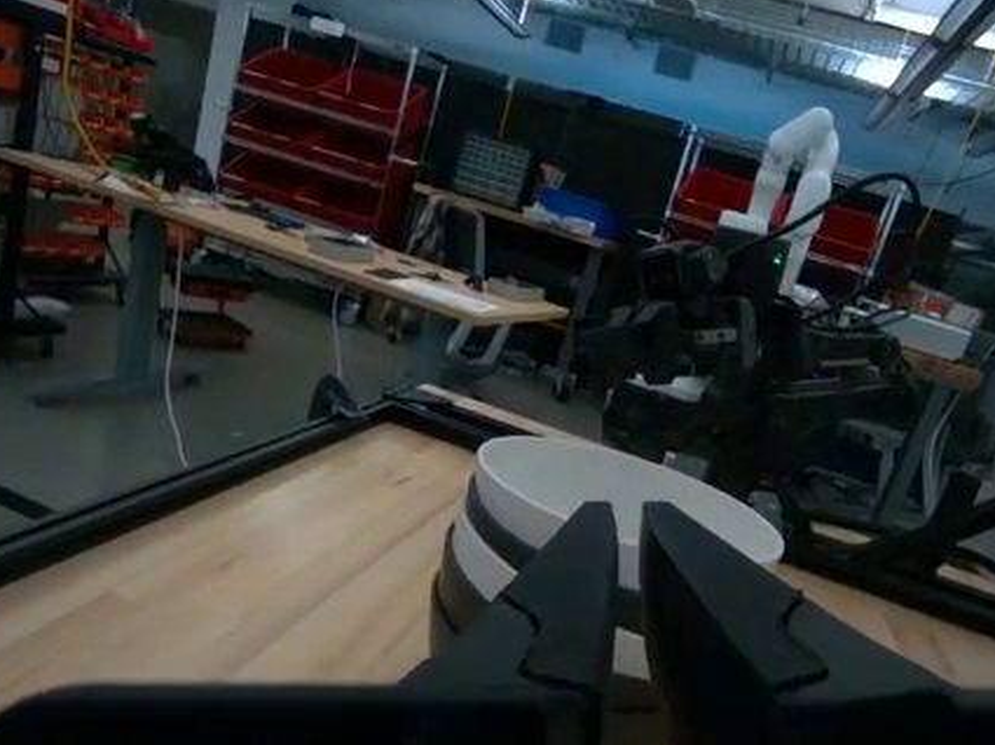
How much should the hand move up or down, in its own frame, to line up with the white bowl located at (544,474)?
down 10.4 cm

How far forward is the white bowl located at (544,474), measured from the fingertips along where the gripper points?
25.1 cm

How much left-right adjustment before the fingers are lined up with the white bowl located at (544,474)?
left 2.5 cm

